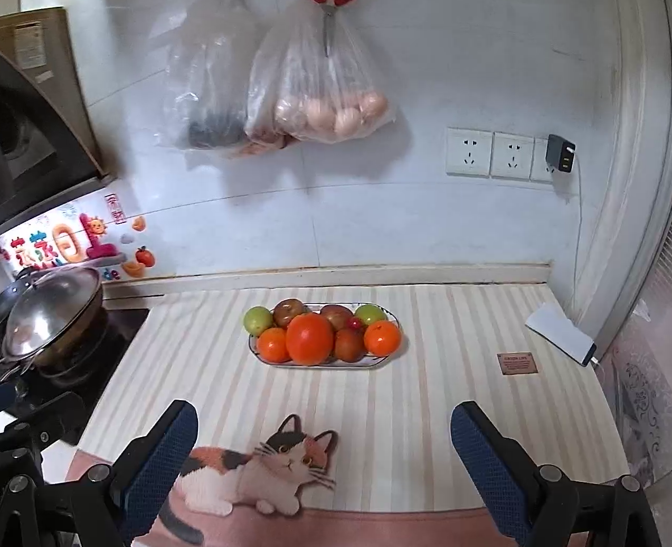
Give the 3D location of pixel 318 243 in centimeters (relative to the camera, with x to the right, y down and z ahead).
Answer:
(-3.8, -6.4, 69.5)

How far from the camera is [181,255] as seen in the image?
73.2 centimetres

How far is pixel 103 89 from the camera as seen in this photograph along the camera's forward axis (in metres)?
0.473

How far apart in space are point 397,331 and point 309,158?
34.9 cm

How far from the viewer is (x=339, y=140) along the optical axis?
0.492m

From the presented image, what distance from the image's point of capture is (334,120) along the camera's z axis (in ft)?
1.513

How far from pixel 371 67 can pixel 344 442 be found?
568 millimetres

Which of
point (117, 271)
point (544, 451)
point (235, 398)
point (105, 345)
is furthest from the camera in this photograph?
point (117, 271)

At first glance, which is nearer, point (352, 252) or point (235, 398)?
point (235, 398)

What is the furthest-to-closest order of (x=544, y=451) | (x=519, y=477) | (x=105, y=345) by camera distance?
(x=105, y=345) → (x=544, y=451) → (x=519, y=477)

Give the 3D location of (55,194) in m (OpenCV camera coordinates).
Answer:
(-0.641, -0.210, 0.530)

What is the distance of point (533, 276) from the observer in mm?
680

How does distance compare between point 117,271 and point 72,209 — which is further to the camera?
point 117,271

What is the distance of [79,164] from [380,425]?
2.446 feet

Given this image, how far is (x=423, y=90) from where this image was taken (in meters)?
0.488

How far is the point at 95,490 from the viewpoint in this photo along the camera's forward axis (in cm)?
5.3

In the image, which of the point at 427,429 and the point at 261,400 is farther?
the point at 261,400

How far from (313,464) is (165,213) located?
0.602 metres

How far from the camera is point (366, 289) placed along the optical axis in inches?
28.29

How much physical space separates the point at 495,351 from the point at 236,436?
1.573 ft

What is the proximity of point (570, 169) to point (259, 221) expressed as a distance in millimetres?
636

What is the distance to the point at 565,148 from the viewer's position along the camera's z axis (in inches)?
17.84

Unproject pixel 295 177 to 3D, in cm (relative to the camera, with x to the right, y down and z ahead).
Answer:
(-7.5, -18.5, 60.8)
